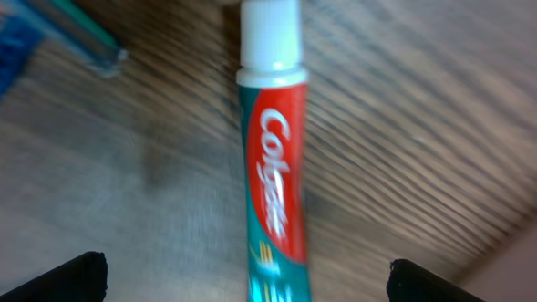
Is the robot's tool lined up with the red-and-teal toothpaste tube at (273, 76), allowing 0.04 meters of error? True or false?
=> false
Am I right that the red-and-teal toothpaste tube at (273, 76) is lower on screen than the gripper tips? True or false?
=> false
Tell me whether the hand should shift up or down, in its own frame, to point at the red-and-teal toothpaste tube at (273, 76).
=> up
